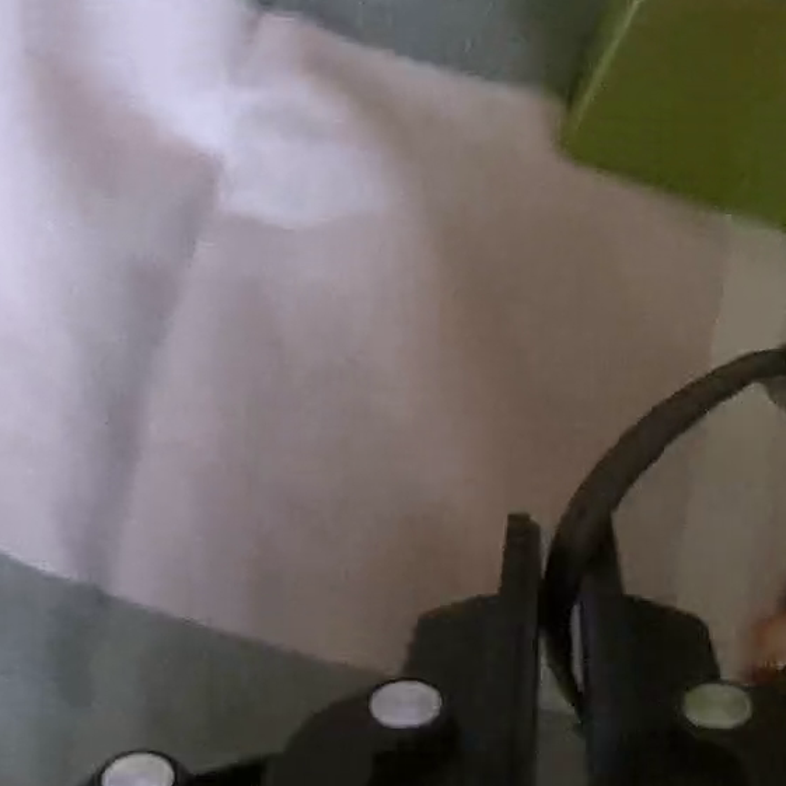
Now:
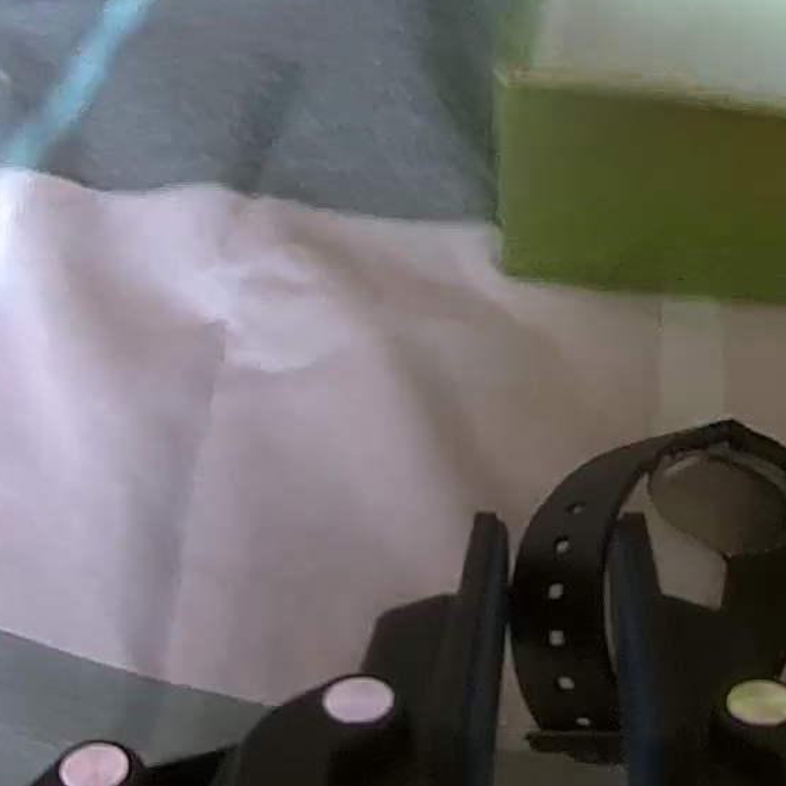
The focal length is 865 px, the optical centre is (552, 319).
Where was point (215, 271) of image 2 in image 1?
[217, 93]
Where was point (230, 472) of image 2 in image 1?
[215, 343]
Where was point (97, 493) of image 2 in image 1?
[43, 351]
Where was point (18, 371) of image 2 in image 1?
out of view
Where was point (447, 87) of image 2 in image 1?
out of view
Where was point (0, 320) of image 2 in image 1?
out of view
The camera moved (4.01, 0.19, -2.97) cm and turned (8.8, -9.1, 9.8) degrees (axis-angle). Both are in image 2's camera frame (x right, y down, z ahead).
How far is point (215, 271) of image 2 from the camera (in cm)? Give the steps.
Match in image 1: (217, 93)
Lens distortion: too large to triangulate
Estimated depth ≈ 21.7 cm
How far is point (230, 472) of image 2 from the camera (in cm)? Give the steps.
Match in image 1: (215, 343)
Lens distortion: too large to triangulate
Estimated depth ≈ 19.1 cm
